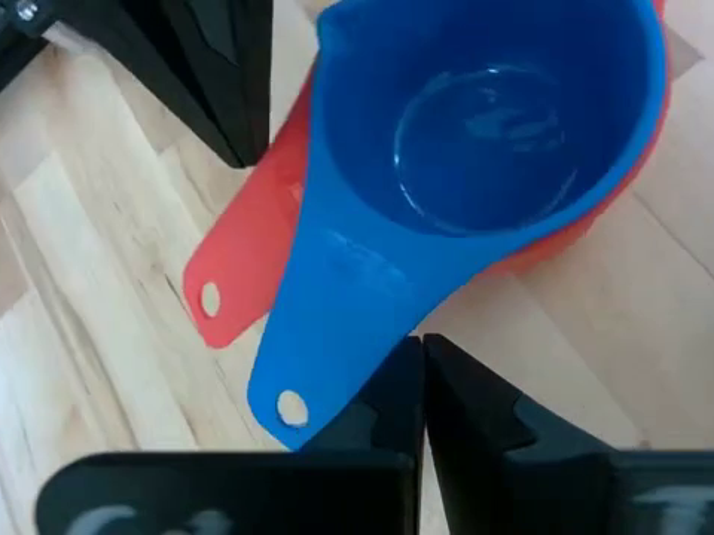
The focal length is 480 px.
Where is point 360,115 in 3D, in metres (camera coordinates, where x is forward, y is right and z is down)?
(0.129, 0.001, -0.041)

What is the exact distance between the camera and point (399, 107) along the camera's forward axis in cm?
14.1

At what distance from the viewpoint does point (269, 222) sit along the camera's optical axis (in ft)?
0.416

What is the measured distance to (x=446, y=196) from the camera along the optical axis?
14.3 centimetres

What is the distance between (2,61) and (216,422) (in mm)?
211

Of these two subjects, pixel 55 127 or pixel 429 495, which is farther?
pixel 55 127

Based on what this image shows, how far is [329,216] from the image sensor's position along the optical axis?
11.1 cm

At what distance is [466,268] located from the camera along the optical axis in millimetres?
100

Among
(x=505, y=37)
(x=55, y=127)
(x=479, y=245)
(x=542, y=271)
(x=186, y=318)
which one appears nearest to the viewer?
(x=479, y=245)

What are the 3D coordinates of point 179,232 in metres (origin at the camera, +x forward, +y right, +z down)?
(0.203, -0.074, -0.014)

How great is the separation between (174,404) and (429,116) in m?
0.143

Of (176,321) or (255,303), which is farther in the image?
(176,321)

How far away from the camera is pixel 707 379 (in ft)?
0.430

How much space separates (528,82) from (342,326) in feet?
0.287

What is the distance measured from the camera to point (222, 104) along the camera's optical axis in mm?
116

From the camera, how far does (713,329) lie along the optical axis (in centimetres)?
13.3

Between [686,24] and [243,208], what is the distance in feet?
0.492

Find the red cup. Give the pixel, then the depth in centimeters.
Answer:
(259, 237), 12.9 centimeters
